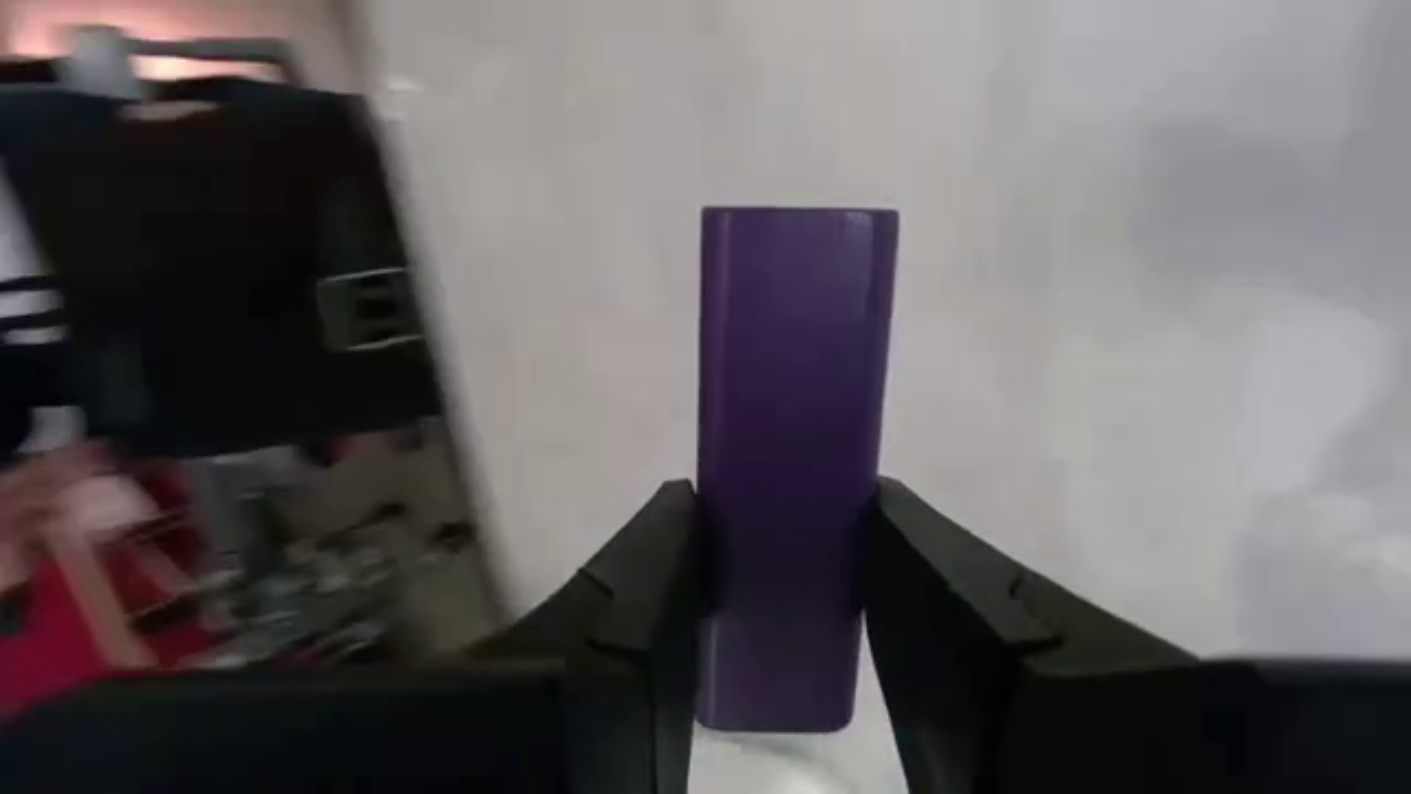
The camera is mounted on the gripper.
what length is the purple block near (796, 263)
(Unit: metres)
roughly 0.070 metres

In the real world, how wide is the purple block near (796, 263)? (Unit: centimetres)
roughly 2.3 centimetres

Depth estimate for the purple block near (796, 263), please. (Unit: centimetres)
roughly 8.5 centimetres

